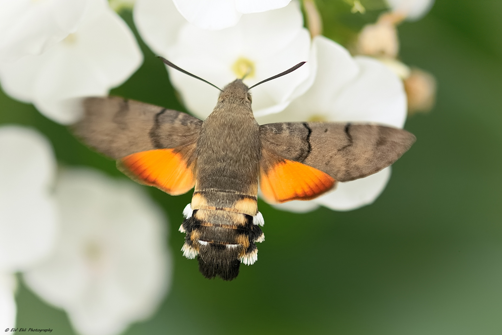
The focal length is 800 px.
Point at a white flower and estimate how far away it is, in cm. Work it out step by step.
Location: (348, 104)
Endpoints: (342, 210), (349, 54)
Apparent size = √((349 - 342)² + (210 - 54)²) = 156 px
Actual size ≈ 2.4 cm
Depth = focal length · actual size / apparent size = 800 · 2.4 / 156 = 12.3 cm
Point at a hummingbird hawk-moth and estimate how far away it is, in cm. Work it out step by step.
Location: (233, 163)
Endpoints: (75, 132), (391, 163)
Apparent size = √((391 - 75)² + (163 - 132)²) = 318 px
Actual size ≈ 4.4 cm
Depth = focal length · actual size / apparent size = 800 · 4.4 / 318 = 11.1 cm
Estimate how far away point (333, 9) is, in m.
0.13
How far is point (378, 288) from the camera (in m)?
0.15
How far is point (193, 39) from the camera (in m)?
0.12
